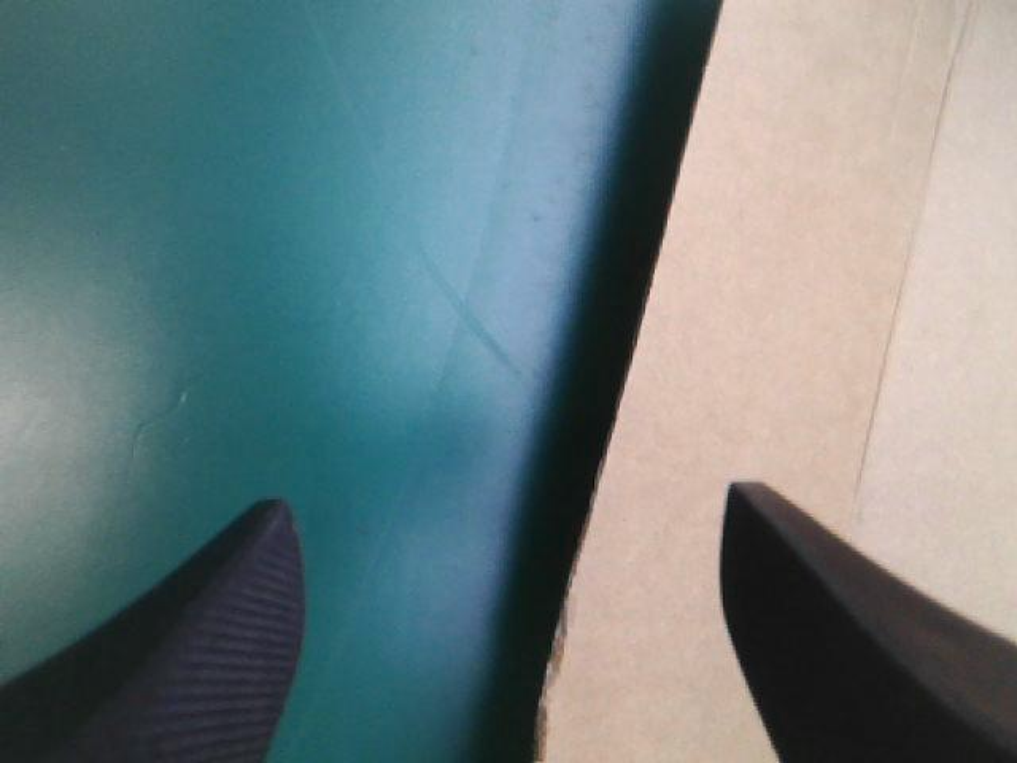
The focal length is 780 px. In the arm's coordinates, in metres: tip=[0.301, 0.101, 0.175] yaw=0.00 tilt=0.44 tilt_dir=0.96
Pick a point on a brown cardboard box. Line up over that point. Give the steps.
Brown cardboard box: pixel (828, 348)
Where the gripper would land: (414, 457)
Error right in the image ~ 0.129 m
Error up in the image ~ 0.026 m
Image right, in the arm's axes = (cos(yaw), sin(yaw)) = (cos(0.00), sin(0.00)) = (1.000, 0.000)
Image up, in the arm's axes = (-sin(yaw), cos(yaw)) = (0.000, 1.000)
Move = error right * image right + error up * image up = 0.129 * (1.000, 0.000) + 0.026 * (0.000, 1.000) = (0.129, 0.026) m
Target = tip + move = (0.301, 0.101) + (0.129, 0.026) = (0.430, 0.127) m
Length of the move = sqrt(0.129**2 + 0.026**2) = 0.132 m
Lined up before moving (within 0.02 m)? 0.132 >= 0.02, so no
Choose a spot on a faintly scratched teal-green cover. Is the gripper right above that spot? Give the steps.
Faintly scratched teal-green cover: pixel (329, 245)
Where the gripper would land: (414, 457)
Error right in the image ~ -0.021 m
Error up in the image ~ 0.057 m
Image right, in the arm's axes = (cos(yaw), sin(yaw)) = (cos(0.00), sin(0.00)) = (1.000, 0.000)
Image up, in the arm's axes = (-sin(yaw), cos(yaw)) = (0.000, 1.000)
Move = error right * image right + error up * image up = -0.021 * (1.000, 0.000) + 0.057 * (0.000, 1.000) = (-0.021, 0.057) m
Target = tip + move = (0.301, 0.101) + (-0.021, 0.057) = (0.280, 0.158) m
Length of the move = sqrt((-0.021)**2 + 0.057**2) = 0.061 m
Lined up (within 0.02 m)? 0.061 >= 0.02, so no
